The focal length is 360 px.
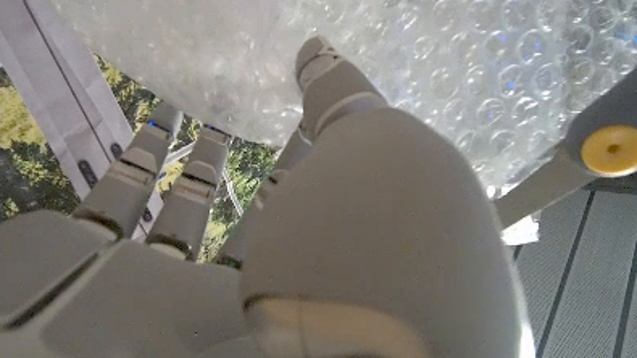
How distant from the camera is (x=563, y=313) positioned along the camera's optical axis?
4.907 feet

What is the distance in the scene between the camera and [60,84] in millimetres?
442

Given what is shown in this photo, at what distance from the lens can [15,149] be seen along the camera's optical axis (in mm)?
417

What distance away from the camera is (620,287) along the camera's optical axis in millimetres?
1513

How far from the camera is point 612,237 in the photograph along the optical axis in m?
1.68

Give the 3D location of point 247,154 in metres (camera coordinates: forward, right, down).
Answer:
(0.657, -0.134, -0.043)

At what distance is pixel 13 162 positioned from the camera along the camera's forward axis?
0.42m

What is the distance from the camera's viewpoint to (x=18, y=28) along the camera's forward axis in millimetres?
405

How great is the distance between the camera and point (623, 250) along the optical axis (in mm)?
1624

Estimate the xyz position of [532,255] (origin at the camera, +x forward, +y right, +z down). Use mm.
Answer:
(1720, 954, 318)

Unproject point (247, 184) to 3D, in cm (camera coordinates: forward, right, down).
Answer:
(66.2, -13.5, 1.0)

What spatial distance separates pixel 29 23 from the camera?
0.41 meters
